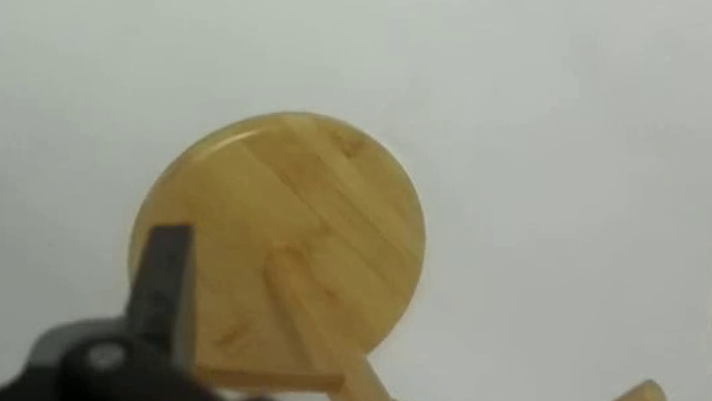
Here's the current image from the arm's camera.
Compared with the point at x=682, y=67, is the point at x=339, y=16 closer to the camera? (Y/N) Y
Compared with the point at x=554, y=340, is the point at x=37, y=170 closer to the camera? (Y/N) Y
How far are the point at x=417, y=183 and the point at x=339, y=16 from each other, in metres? 0.109 meters
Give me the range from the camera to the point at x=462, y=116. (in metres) 0.539 meters
